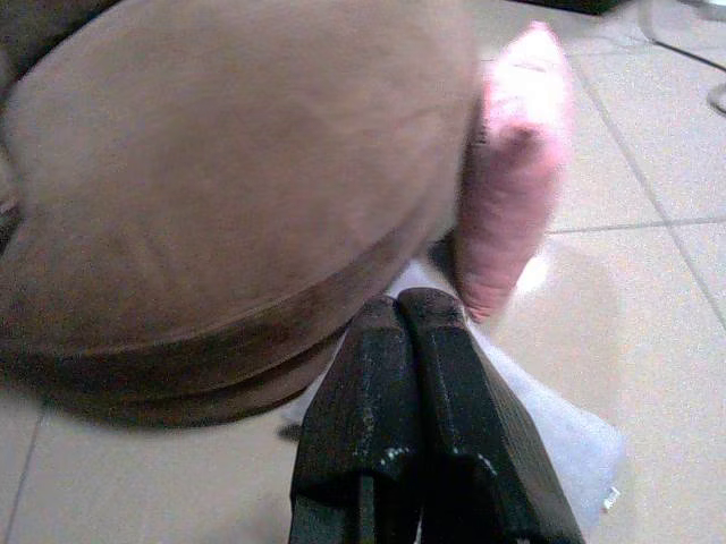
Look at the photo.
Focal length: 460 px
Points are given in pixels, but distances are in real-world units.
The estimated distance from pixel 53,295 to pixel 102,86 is 26.2 cm.
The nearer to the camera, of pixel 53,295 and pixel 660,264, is pixel 53,295.
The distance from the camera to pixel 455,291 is 83.6 cm.
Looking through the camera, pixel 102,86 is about 53.8 cm away.
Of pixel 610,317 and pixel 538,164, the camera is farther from pixel 610,317.
